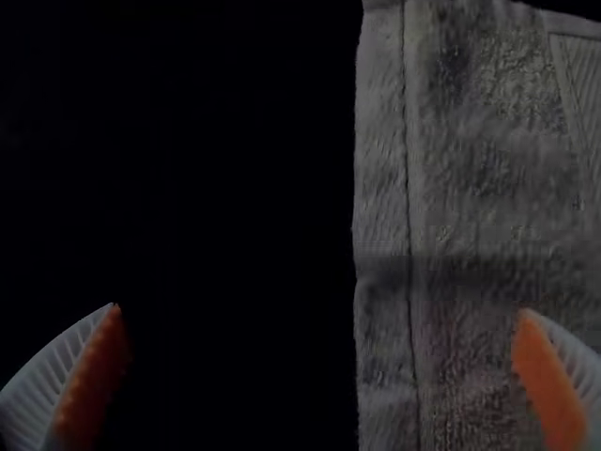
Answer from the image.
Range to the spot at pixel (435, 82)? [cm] Approximately 14.0 centimetres.
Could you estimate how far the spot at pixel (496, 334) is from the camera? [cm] Approximately 12.6 centimetres.
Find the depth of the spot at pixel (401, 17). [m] Approximately 0.144 metres.
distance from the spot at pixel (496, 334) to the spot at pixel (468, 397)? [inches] Approximately 0.7 inches.
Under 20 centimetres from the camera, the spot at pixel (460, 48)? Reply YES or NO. YES.
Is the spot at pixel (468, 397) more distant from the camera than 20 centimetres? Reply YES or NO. NO.
